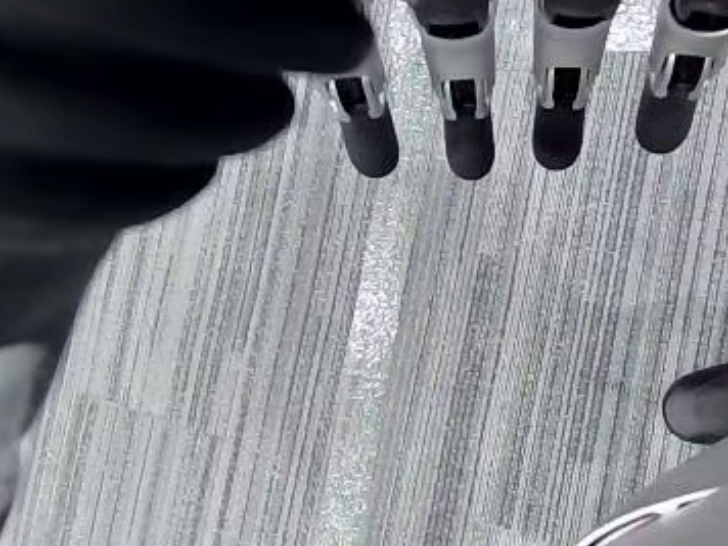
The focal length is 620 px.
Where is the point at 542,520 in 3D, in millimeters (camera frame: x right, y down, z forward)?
(163, 225, 549)

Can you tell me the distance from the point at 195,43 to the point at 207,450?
0.71m

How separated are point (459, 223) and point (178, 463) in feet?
1.40

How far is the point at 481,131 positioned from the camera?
169 millimetres

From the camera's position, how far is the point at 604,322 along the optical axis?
1.729ft

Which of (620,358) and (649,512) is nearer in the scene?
(649,512)

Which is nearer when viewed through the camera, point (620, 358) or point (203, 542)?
point (620, 358)

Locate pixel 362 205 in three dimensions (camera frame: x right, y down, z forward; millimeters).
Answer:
(0, -70, 642)

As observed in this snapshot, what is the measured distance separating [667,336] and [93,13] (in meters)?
0.53

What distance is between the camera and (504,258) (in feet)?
1.87

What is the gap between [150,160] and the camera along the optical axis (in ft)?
0.26

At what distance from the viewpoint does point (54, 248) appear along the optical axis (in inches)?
3.25

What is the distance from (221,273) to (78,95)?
26.30 inches

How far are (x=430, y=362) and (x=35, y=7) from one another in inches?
22.01

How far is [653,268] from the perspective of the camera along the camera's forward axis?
0.51 metres

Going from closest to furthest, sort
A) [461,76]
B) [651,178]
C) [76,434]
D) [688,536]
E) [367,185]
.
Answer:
[688,536]
[461,76]
[651,178]
[367,185]
[76,434]

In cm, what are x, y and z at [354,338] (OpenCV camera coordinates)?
(-0.8, 6.7, 64.2)

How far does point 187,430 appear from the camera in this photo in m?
0.74

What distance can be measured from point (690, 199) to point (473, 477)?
12.63 inches

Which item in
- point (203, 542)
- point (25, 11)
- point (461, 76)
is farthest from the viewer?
point (203, 542)

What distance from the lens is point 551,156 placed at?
181 mm

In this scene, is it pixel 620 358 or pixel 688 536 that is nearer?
pixel 688 536

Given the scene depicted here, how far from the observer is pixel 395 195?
0.62 metres
